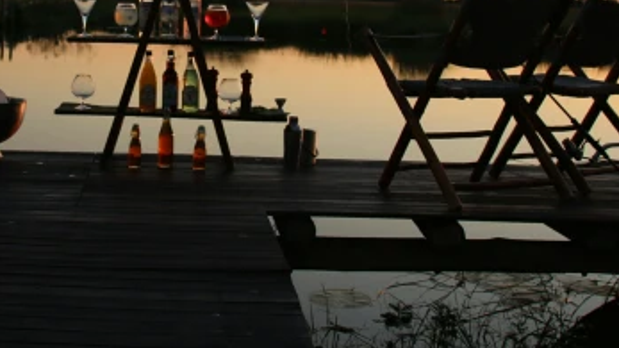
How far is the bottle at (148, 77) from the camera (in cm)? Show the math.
Endpoints: (148, 50), (148, 113)
Actual size ≈ 33.0 cm
Apparent size = 113 - 50 = 63 px
Focal length ≈ 1030 px
Depth = focal length · actual size / apparent size = 1030 · 33.0 / 63 = 539.5 cm
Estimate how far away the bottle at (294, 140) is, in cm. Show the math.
Endpoints: (293, 115), (292, 170)
Actual size ≈ 30.1 cm
Apparent size = √((293 - 292)² + (170 - 115)²) = 55 px
Depth = focal length · actual size / apparent size = 1030 · 30.1 / 55 = 563.7 cm
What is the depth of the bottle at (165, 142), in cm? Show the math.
Endpoints: (165, 116), (165, 168)
Actual size ≈ 26.9 cm
Apparent size = 168 - 116 = 52 px
Depth = focal length · actual size / apparent size = 1030 · 26.9 / 52 = 532.8 cm
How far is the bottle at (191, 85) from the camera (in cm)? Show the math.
Endpoints: (190, 52), (190, 111)
Actual size ≈ 31.5 cm
Apparent size = 111 - 52 = 59 px
Depth = focal length · actual size / apparent size = 1030 · 31.5 / 59 = 549.9 cm
